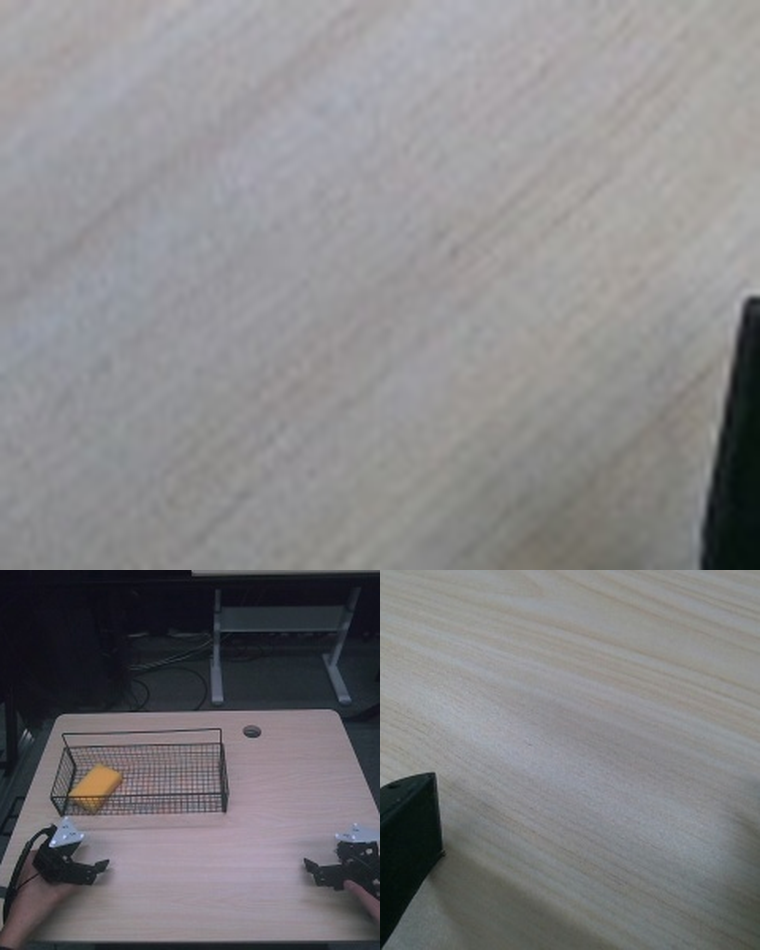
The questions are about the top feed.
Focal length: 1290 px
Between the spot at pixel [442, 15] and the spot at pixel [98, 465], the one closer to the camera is the spot at pixel [98, 465].
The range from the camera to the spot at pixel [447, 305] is 13 centimeters.
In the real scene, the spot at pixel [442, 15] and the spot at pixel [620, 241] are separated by 3 centimeters, point to point.
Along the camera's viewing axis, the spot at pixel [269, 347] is 12 centimeters out.
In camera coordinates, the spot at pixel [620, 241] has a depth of 13 centimeters.
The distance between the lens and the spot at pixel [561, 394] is 12 centimeters.
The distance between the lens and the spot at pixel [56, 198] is 12 centimeters.
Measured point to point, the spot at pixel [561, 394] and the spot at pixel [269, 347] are 3 centimeters apart.
